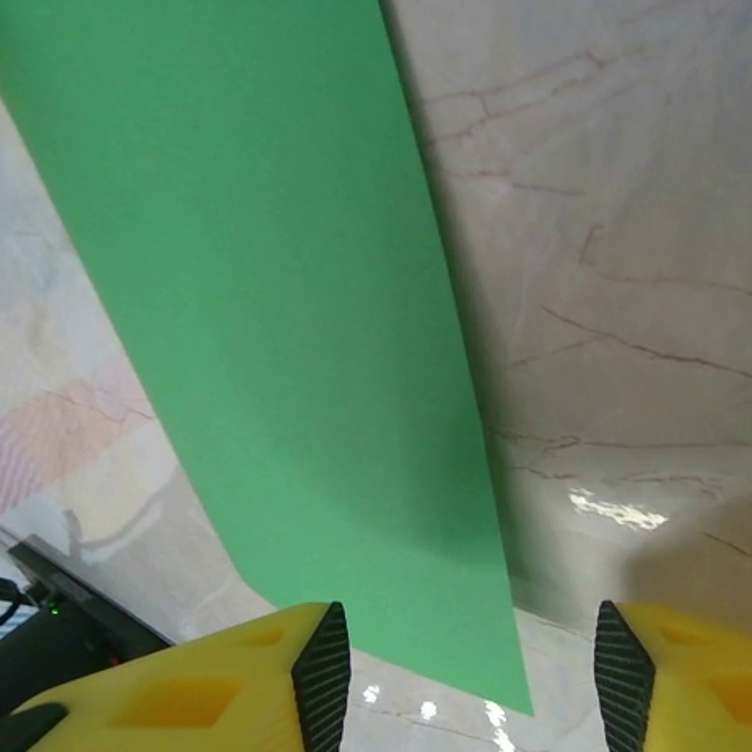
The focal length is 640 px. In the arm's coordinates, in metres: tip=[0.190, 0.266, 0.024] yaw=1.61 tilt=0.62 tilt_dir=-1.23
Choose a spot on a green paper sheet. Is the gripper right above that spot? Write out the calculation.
Green paper sheet: pixel (225, 150)
Spot straight below the gripper: (526, 560)
Error right in the image ≈ -0.052 m
Error up in the image ≈ 0.058 m
Image right, in the arm's axes = (cos(yaw), sin(yaw)) = (cos(1.61), sin(1.61)) = (-0.039, 0.999)
Image up, in the arm's axes = (-sin(yaw), cos(yaw)) = (-0.999, -0.039)
Move = error right * image right + error up * image up = -0.052 * (-0.039, 0.999) + 0.058 * (-0.999, -0.039) = (-0.056, -0.054) m
Goal = tip + move = (0.190, 0.266) + (-0.056, -0.054) = (0.134, 0.212) m
Distance to move = sqrt((-0.056)^2 + (-0.054)^2) = 0.078 m
Lined up (within 0.02 m)? 0.078 >= 0.02, so no
